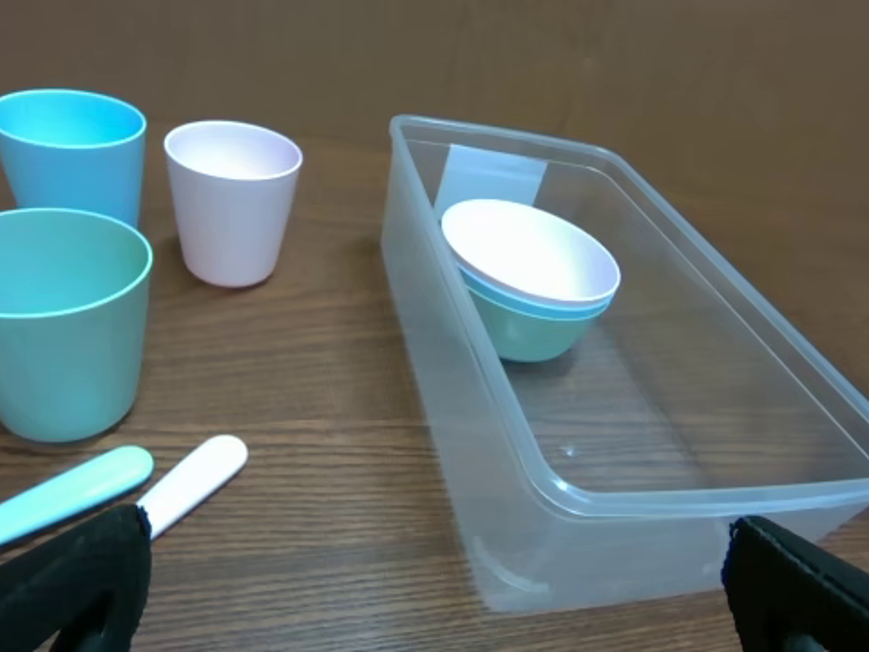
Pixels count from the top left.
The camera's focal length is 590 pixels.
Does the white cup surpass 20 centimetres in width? no
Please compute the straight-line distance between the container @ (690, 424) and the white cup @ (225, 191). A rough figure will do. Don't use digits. thirty-one centimetres
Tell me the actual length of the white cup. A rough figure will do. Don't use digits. ten centimetres
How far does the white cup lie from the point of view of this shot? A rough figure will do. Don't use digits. thirty-two centimetres
